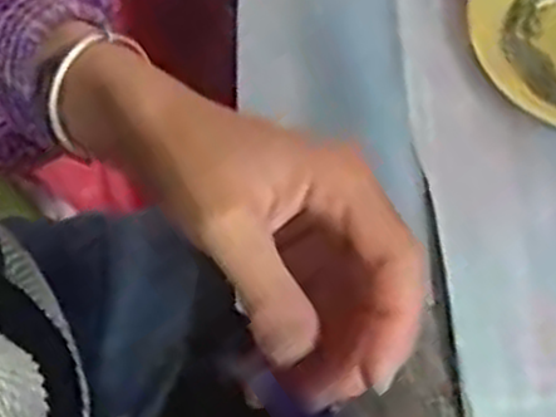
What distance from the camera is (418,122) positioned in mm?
482

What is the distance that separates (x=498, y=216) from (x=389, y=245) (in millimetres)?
166

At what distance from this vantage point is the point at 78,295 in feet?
1.68

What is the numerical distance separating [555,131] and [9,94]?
0.864ft

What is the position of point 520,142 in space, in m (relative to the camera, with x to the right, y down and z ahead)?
(0.125, -0.034, 0.475)

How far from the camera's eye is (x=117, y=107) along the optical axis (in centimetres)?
35.8

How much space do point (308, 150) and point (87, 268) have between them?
22.2 centimetres

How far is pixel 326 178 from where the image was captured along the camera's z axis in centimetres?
31.9

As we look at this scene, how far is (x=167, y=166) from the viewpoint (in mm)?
331

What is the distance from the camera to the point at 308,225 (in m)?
0.34

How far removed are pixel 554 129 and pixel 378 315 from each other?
0.728 ft

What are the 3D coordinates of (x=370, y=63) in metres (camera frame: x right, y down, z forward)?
(0.050, -0.077, 0.498)

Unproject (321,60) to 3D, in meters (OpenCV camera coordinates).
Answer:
(0.024, -0.078, 0.501)

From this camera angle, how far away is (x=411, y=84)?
49.0 cm

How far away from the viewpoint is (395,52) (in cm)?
49.9

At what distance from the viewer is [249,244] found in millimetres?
319
